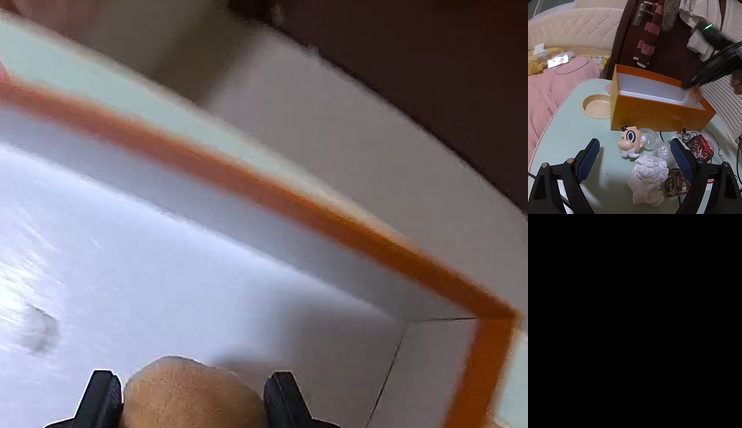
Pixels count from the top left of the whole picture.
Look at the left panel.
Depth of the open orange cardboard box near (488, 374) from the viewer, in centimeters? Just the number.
13.6
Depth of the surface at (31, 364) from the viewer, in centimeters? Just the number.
15.7
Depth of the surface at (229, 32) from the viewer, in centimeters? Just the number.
87.5
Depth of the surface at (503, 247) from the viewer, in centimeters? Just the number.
87.1
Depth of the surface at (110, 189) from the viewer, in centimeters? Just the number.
17.8
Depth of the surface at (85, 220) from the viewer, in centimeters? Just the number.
17.4
